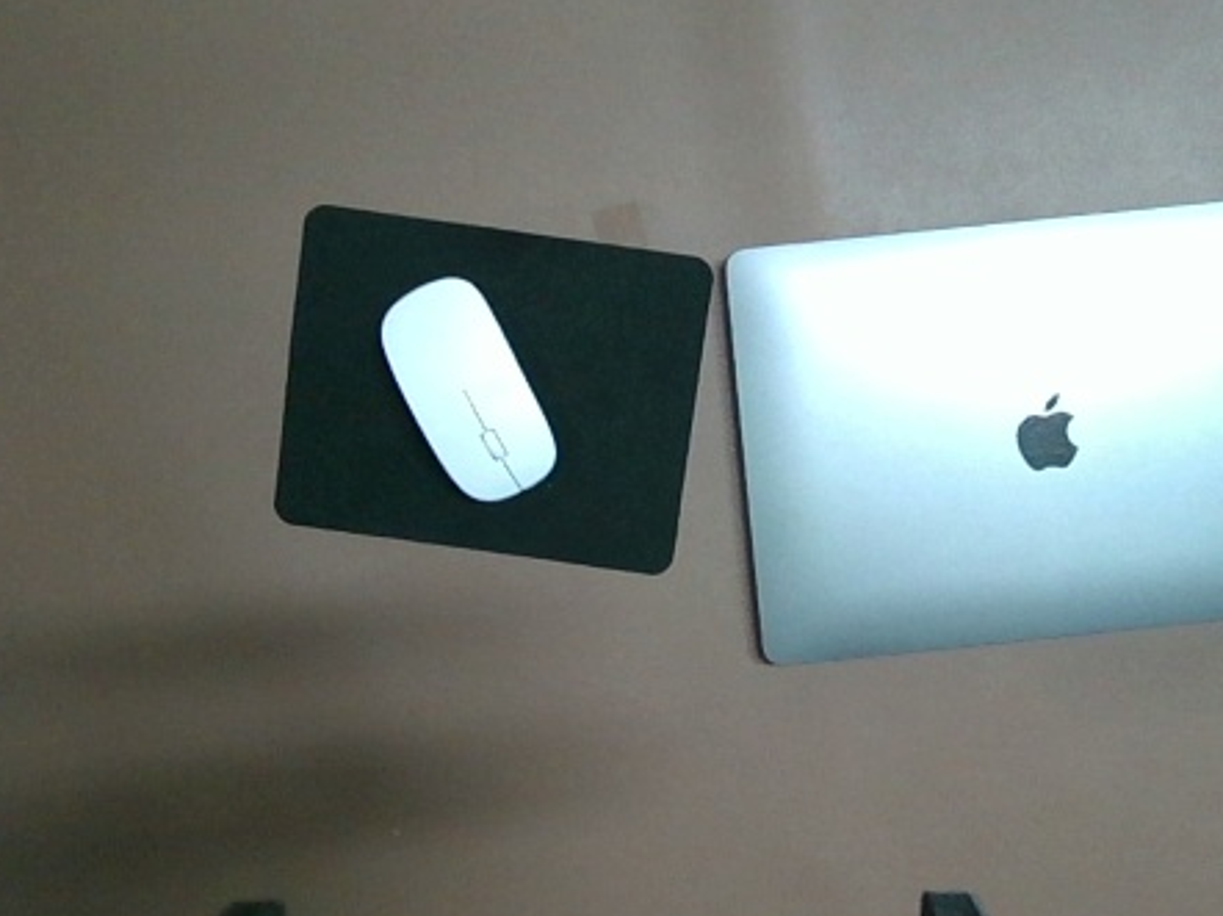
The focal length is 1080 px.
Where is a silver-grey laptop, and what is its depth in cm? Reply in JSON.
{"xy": [1052, 427], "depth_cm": 54.0}
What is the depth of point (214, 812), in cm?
56.6
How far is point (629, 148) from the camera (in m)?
0.530
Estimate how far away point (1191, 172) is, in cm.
53.2
